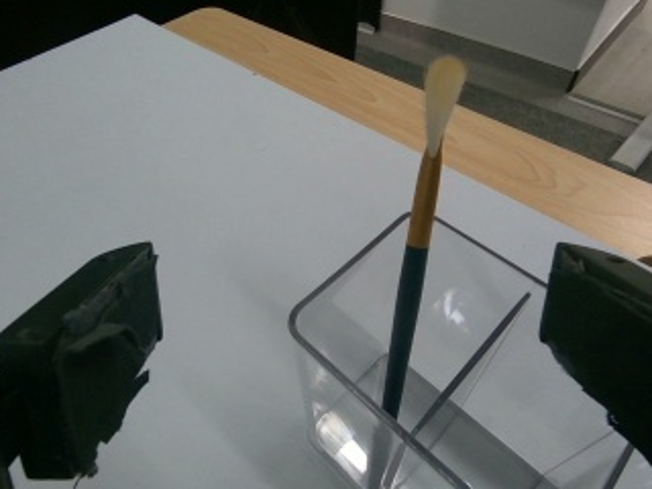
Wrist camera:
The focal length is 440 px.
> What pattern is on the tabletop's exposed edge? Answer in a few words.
Light wood grain
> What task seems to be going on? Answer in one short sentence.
The gripper seems to be placing a paintbrush in a clear container or picking it up from there.
> how far the surface at (420,172) from the paintbrush at (412,296)
(in millimeters)
40
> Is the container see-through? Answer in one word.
Yes
> Taking 2000 millimeters as the threshold, is the surface at (412,66) beyond it from the camera? Yes or no?
No.
